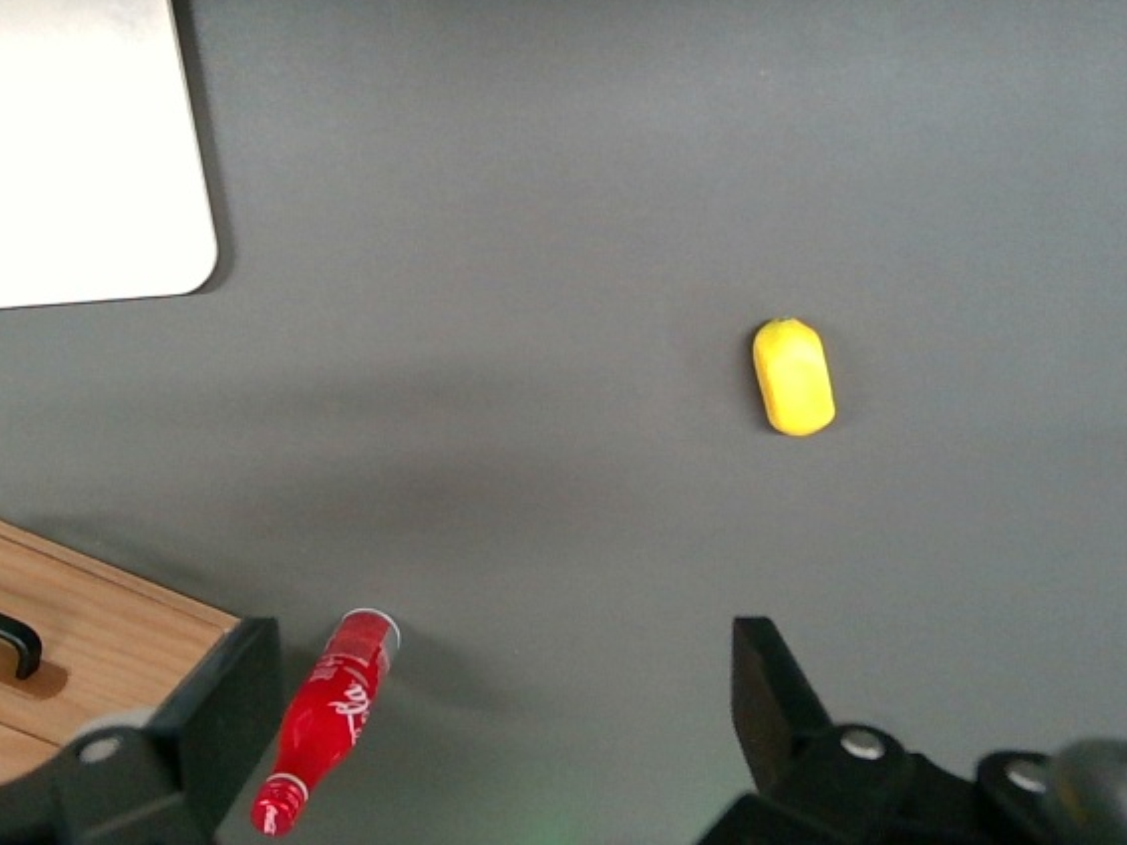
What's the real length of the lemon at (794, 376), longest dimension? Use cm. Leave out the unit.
8.0

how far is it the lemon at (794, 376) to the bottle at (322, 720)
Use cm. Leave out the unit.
38.5

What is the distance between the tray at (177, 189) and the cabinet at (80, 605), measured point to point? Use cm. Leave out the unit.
32.3

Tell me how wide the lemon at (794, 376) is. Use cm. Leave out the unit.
4.9

